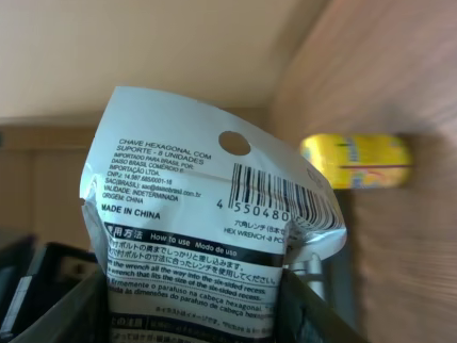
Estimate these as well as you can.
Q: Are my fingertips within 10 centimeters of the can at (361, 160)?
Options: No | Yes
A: No
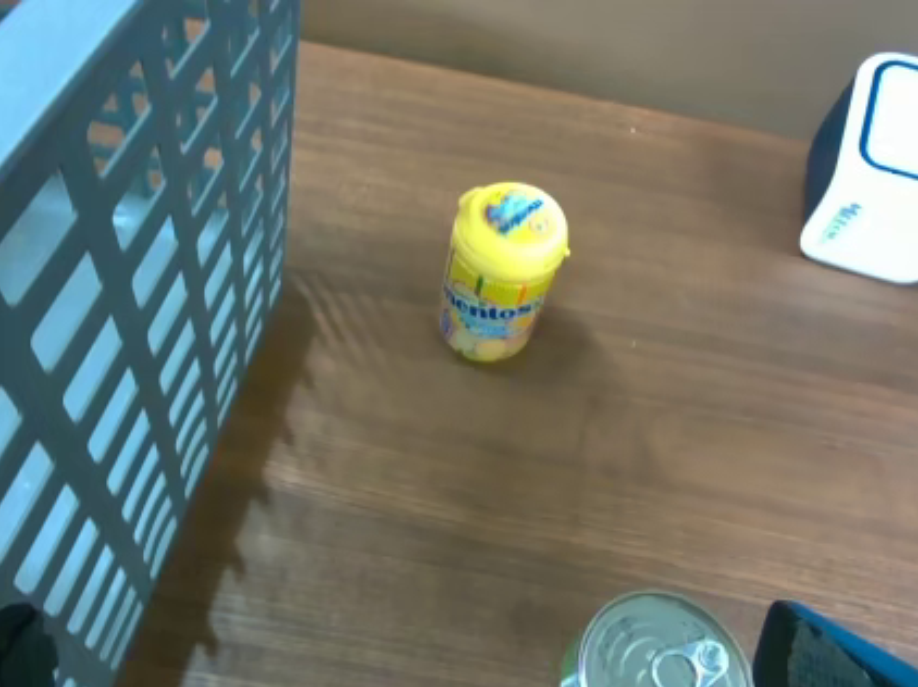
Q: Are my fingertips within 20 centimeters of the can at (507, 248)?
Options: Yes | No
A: No
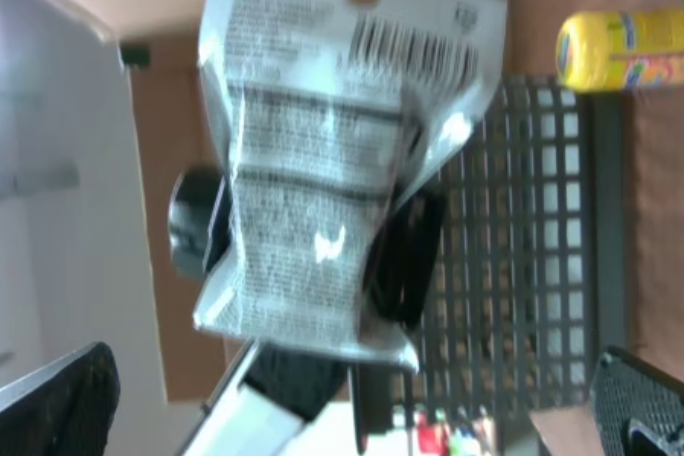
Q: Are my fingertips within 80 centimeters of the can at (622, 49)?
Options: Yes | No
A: Yes
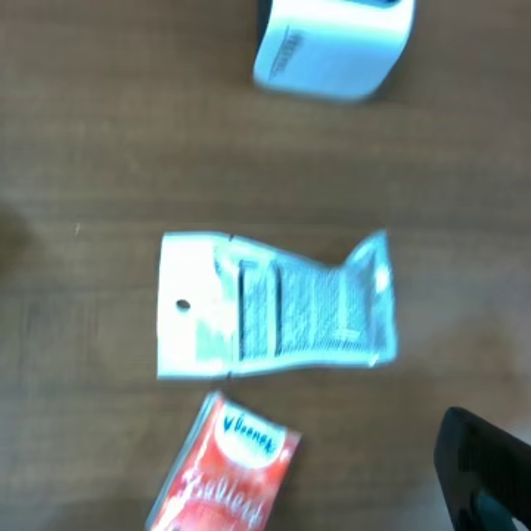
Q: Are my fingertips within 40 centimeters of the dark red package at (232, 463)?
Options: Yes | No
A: Yes
